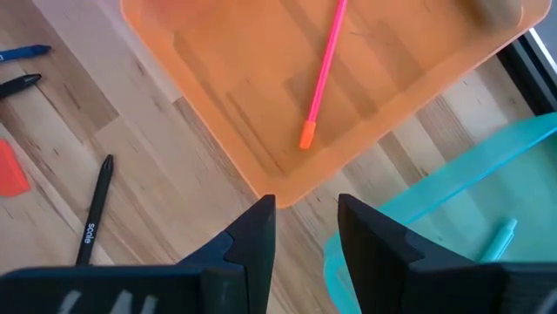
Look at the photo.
Q: what's the in-plane offset to the orange bin near (237, 48) from the tool tip's line
A: 54 mm right, 59 mm down B: 54 mm left, 59 mm up C: 54 mm right, 59 mm up D: 54 mm left, 59 mm down
A: B
Q: Can you tell me the distance from the gripper's fingers to the teal bin near (480, 208)?
A: 152 mm B: 92 mm C: 415 mm D: 251 mm
A: D
Q: From the fingertips, how would one move along the gripper's axes to arrive at the teal pen near (498, 247)?
A: 198 mm left, 121 mm down, 129 mm forward B: 198 mm right, 121 mm up, 129 mm forward C: 198 mm left, 121 mm up, 129 mm forward D: 198 mm right, 121 mm down, 129 mm forward
A: D
Q: Tool tip moves 70 mm along its heading. Still short of the pink pencil afterwards?
A: Yes B: No
A: A
Q: Find: distance between gripper tips and the black pen near (107, 169).
A: 225 mm B: 632 mm C: 1059 mm D: 377 mm
A: A
Q: In the direction the gripper is pointing, how far off is the orange bin near (237, 48)?
A: 181 mm B: 331 mm
A: A
